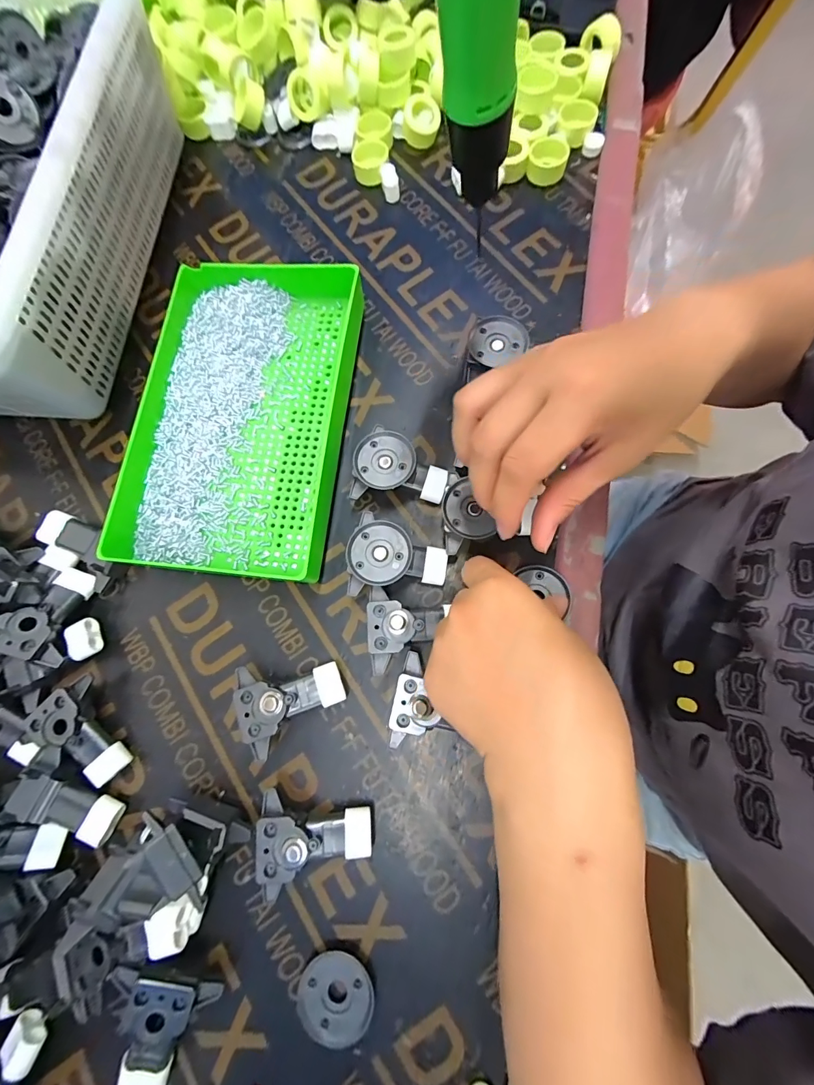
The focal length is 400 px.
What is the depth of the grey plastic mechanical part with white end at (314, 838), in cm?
24.2
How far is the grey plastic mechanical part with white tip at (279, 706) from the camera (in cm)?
26.3
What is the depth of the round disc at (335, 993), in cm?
22.8
